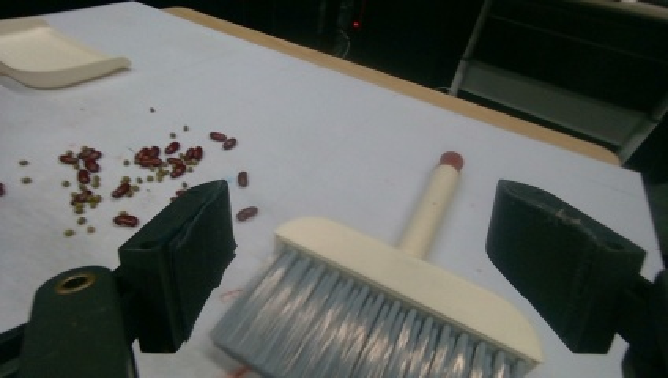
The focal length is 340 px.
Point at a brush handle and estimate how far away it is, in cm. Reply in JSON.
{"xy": [421, 230], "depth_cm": 25.7}
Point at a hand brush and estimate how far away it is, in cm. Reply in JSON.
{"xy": [352, 311], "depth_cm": 18.4}
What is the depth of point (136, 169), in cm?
27.6
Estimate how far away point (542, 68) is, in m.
1.442
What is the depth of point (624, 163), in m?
1.421
